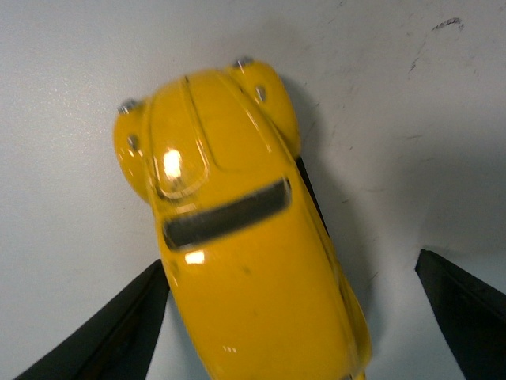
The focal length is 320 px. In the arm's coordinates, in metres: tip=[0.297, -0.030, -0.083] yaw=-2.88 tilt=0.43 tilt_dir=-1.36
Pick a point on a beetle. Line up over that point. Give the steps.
Beetle: pixel (236, 237)
Going straight down, the gripper lands at: (277, 264)
Offset right in the picture ≈ -0.013 m
Offset up in the picture ≈ 0.015 m
Picture right, in the arm's axes = (cos(yaw), sin(yaw)) = (cos(-2.88), sin(-2.88)) = (-0.966, -0.259)
Picture up, in the arm's axes = (-sin(yaw), cos(yaw)) = (0.259, -0.966)
Move = offset right * picture right + offset up * picture up = -0.013 * (-0.966, -0.259) + 0.015 * (0.259, -0.966) = (0.016, -0.011) m
New position = tip + move = (0.297, -0.030) + (0.016, -0.011) = (0.313, -0.041) m
Distance to move = sqrt(0.016^2 + (-0.011)^2) = 0.019 m
Lined up already (within 0.02 m)? 0.019 < 0.02, so yes
